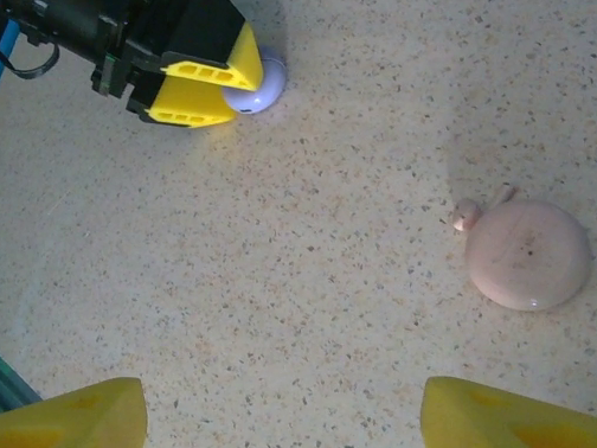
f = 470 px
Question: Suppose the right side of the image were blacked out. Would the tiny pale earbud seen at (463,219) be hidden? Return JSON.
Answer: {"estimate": "yes"}

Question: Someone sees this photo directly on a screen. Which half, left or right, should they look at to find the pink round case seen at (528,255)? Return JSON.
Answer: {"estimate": "right"}

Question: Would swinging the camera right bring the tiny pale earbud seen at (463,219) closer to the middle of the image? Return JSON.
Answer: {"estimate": "yes"}

